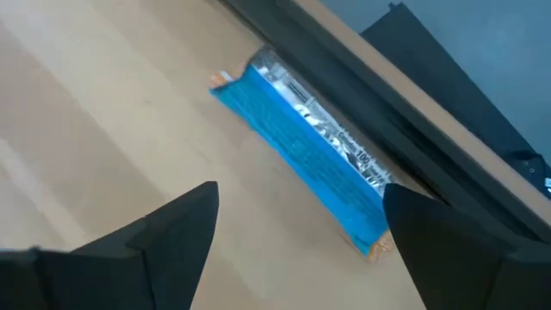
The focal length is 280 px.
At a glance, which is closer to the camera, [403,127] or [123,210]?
[403,127]

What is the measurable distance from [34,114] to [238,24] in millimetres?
138

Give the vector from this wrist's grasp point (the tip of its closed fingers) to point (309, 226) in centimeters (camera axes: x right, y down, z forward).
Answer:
(0.9, 2.0, 4.3)

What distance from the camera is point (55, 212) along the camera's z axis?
0.164 m

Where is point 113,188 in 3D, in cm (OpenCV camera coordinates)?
(-9.5, 2.0, 16.3)

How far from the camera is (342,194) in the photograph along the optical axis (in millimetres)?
143

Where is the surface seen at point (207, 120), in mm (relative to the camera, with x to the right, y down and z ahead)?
(-39, -20, 162)

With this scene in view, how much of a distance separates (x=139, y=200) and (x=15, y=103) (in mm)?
103

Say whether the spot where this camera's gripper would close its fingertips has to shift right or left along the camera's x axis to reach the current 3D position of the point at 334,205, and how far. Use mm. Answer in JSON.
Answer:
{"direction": "right", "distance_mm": 20}

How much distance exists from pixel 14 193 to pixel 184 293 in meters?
0.158

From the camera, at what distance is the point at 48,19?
0.176m

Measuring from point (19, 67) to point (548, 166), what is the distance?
314 mm

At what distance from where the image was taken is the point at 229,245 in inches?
6.10

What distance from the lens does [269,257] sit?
0.500ft

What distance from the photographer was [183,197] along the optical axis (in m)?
0.090

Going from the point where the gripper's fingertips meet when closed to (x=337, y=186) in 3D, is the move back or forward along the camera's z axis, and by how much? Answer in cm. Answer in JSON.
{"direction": "forward", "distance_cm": 3.4}

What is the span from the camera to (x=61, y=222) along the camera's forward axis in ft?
0.537

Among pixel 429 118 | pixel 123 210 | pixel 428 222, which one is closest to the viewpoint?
pixel 428 222

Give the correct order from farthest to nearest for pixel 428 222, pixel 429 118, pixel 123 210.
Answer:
pixel 123 210 → pixel 429 118 → pixel 428 222

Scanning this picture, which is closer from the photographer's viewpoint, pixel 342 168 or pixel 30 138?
pixel 342 168

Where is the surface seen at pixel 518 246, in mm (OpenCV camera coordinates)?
(54, 20, 62)

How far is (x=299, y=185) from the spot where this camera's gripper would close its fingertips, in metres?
0.046

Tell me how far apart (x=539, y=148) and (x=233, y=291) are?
182 millimetres

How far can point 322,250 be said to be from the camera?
151 mm

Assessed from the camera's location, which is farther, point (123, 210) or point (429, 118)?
point (123, 210)

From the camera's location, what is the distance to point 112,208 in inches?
6.38

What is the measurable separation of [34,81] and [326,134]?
184 mm
